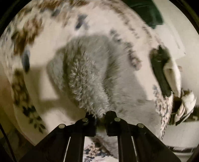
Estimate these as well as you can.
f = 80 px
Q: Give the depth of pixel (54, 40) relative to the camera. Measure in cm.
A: 15.2 centimetres or so.
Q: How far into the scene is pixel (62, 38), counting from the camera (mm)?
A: Around 162 millimetres.
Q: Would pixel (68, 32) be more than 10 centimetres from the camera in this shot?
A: yes
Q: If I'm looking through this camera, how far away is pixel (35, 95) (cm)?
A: Around 13.3 centimetres.
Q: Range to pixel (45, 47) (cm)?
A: 13.9 centimetres.
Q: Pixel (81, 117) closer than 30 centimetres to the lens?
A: yes
